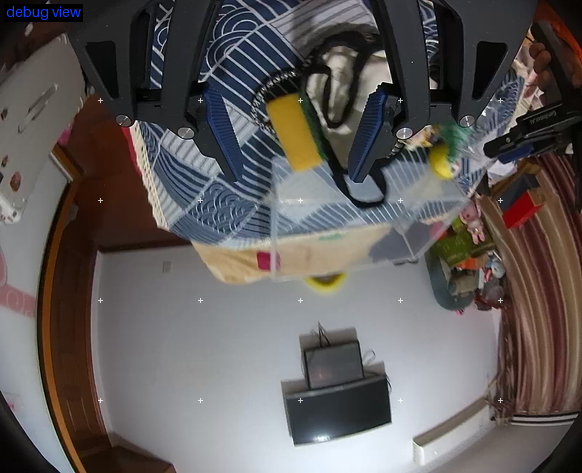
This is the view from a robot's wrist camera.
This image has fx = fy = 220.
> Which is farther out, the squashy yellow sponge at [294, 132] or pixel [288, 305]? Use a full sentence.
Of the squashy yellow sponge at [294, 132] and pixel [288, 305], the one sitting further away is pixel [288, 305].
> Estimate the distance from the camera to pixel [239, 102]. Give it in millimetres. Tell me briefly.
Looking through the camera, pixel [239, 102] is about 173 mm away.
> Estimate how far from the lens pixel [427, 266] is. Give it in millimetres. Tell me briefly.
Pixel [427, 266] lies at roughly 1729 mm from the camera.
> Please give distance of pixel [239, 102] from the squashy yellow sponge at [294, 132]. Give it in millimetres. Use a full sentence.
Measured in 3D, the distance from pixel [239, 102] to the squashy yellow sponge at [294, 132] is 62 mm.
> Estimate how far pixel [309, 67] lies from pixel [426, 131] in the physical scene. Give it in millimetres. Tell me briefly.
distance from pixel [426, 131] to pixel [309, 67] is roughly 160 mm
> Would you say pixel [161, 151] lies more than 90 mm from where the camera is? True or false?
true
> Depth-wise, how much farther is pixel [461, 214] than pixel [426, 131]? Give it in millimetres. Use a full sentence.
The depth gap between pixel [426, 131] and the farther pixel [461, 214] is 753 mm.
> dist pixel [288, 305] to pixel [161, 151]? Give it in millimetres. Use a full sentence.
Measured in 3D, the distance from pixel [288, 305] to pixel [161, 151] is 1516 mm.
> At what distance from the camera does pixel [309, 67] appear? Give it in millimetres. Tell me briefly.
Measured from the camera, pixel [309, 67] is 139 mm away.
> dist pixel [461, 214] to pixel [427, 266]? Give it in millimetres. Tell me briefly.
Straight-line distance, pixel [461, 214] to pixel [427, 266]: 902 mm.
